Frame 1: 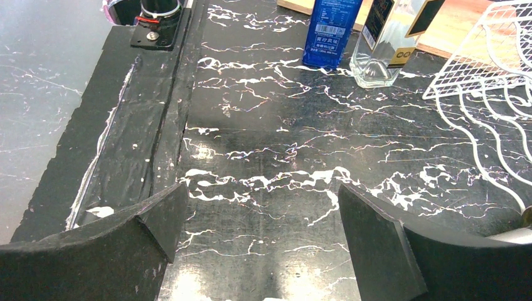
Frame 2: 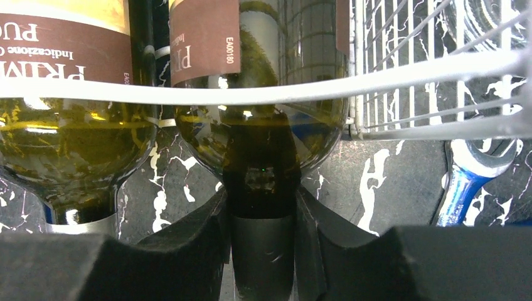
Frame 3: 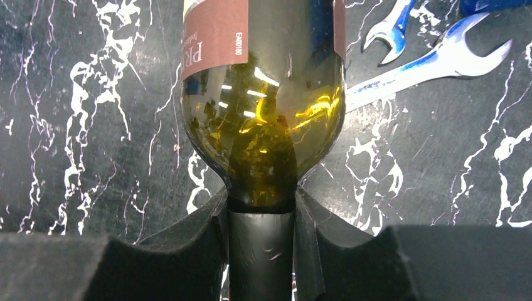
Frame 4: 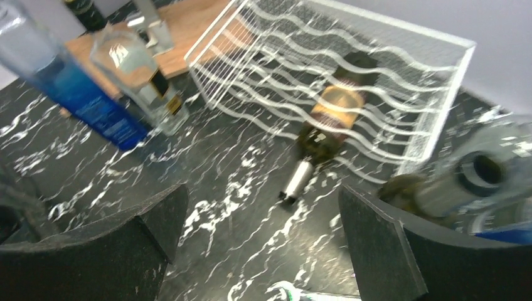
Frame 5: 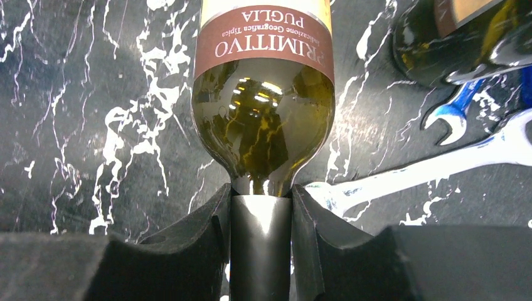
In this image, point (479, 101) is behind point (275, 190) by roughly 99mm.
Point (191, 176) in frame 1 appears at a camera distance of 331mm.
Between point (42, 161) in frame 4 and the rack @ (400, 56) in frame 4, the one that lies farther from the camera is point (42, 161) in frame 4.
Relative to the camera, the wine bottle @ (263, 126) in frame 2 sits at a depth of 96mm.
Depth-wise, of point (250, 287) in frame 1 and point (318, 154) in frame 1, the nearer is point (250, 287) in frame 1.
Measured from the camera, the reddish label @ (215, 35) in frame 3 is 95mm away.
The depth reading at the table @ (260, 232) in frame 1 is 300mm.
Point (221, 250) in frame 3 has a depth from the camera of 104mm.
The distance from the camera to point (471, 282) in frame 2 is 30mm.
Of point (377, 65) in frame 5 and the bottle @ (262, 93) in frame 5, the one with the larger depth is point (377, 65) in frame 5.
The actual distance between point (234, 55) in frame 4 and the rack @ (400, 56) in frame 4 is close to 337mm.
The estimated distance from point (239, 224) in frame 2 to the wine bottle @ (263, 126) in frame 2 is 43mm.
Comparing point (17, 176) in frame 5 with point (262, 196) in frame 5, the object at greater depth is point (17, 176) in frame 5.
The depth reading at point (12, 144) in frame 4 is 566mm.
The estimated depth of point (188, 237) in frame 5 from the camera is 76mm.
